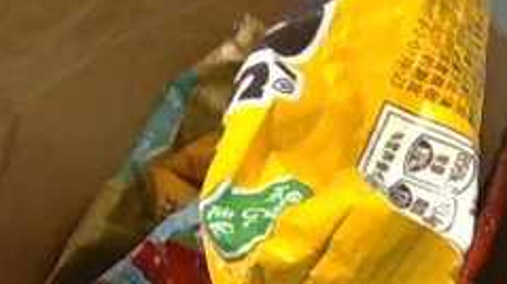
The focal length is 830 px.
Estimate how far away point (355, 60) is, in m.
0.112
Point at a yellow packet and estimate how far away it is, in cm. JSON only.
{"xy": [338, 193], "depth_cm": 10.0}
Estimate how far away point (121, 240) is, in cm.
46.1
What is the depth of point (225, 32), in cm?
46.4
